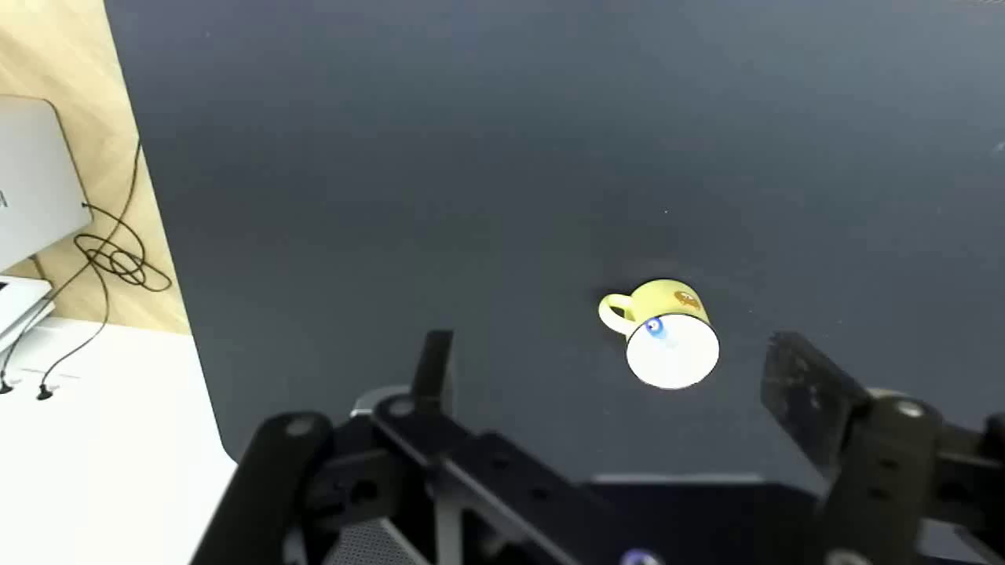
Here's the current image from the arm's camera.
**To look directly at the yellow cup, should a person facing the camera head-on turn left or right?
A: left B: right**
A: left

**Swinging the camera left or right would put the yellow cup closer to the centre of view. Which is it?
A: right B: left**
A: right

